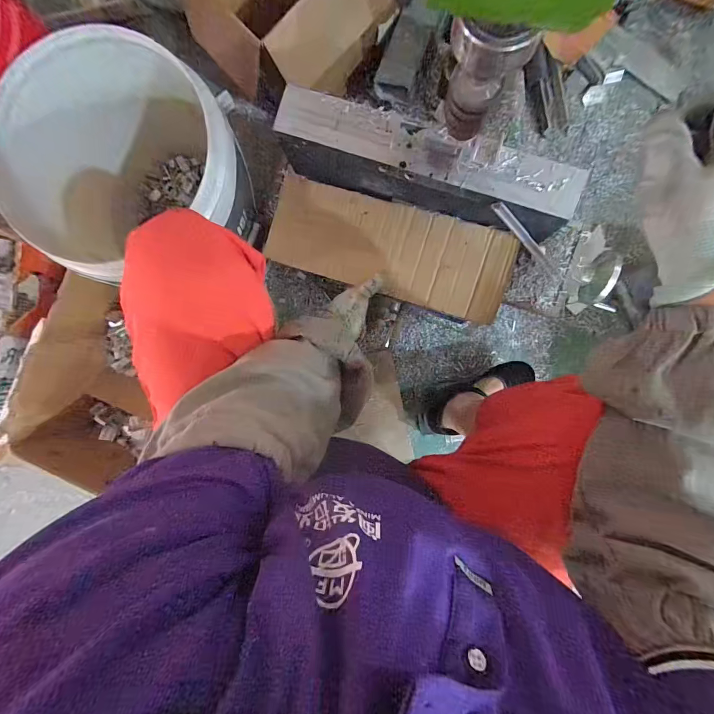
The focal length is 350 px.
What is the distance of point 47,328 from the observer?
0.660 metres

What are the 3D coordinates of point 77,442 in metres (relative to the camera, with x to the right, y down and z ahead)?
(-0.612, 0.187, 0.772)

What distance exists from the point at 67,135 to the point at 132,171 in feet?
0.377

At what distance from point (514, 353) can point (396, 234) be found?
1.331 feet

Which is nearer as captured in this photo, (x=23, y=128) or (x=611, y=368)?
(x=611, y=368)

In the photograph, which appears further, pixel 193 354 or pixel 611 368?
pixel 193 354

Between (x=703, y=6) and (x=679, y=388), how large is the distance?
39.60 inches

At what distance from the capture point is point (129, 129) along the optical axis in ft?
1.984

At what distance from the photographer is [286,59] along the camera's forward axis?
58.7 centimetres

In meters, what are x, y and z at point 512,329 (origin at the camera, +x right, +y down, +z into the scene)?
(0.337, -0.060, 0.765)

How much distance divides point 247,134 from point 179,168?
0.196 metres

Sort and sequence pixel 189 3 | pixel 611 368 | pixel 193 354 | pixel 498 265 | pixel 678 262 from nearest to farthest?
pixel 678 262 → pixel 611 368 → pixel 193 354 → pixel 498 265 → pixel 189 3

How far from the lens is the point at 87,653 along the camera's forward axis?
0.101 meters

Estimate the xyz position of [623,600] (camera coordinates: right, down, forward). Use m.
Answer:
(0.178, 0.162, 0.235)

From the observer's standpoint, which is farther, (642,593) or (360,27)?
(360,27)

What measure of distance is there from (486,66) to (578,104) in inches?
25.90

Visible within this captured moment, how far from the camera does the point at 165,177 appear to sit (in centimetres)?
69.7

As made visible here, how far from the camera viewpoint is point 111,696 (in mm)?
96

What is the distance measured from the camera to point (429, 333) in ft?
2.496

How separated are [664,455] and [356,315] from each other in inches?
13.97

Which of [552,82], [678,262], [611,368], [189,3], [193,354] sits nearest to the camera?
[678,262]

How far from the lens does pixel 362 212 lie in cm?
55.0

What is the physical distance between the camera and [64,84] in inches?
19.76
